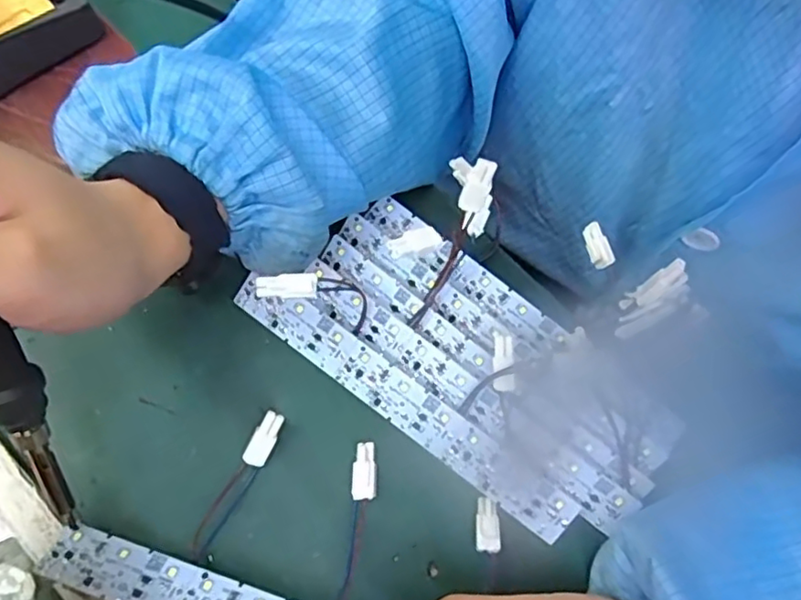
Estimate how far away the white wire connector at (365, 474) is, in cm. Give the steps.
Edge pixels: (365, 442), (363, 500)
Physical size ≈ 2.8 cm
Size in the image = √((365 - 363)² + (500 - 442)²) = 58 px
Focal length ≈ 620 px
Distance from the camera = focal length × physical size / size in the image = 620 × 2.8 / 58 = 29.9 cm
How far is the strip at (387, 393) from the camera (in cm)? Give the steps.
Edge pixels: (246, 280), (566, 527)
Physical size ≈ 19.6 cm
Size in the image = √((566 - 246)² + (527 - 280)²) = 404 px
Distance from the camera = focal length × physical size / size in the image = 620 × 19.6 / 404 = 30.1 cm
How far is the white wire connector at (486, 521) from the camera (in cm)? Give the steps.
Edge pixels: (488, 497), (488, 553)
Physical size ≈ 2.6 cm
Size in the image = 553 - 497 = 56 px
Distance from the camera = focal length × physical size / size in the image = 620 × 2.6 / 56 = 28.8 cm
